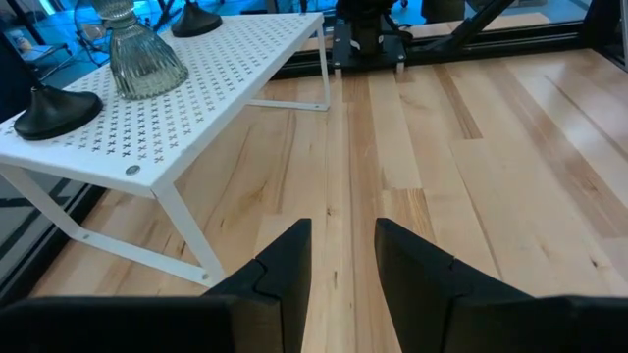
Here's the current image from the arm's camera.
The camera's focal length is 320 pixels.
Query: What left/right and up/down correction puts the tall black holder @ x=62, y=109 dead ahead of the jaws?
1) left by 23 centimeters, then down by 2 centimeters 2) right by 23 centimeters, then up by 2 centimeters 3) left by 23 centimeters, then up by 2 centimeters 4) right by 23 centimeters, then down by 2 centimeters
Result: 3
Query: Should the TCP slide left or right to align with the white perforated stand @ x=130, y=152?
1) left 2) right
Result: 1
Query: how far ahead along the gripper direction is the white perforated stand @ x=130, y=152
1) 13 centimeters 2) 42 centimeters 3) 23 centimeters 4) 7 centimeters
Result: 1
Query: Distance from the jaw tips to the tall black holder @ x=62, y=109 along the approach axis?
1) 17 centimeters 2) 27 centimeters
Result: 1
